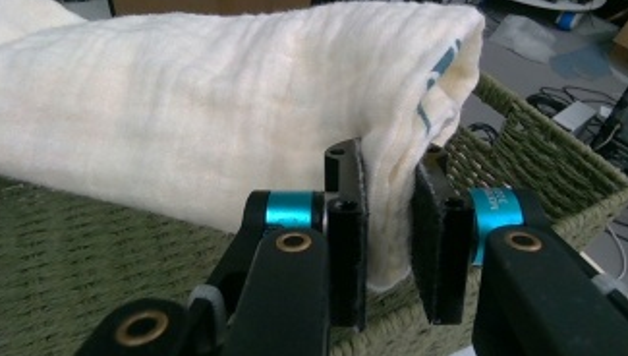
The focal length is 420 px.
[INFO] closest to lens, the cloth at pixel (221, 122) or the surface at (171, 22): The cloth at pixel (221, 122).
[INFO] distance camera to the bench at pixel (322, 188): No bench visible.
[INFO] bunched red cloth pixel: Not found.
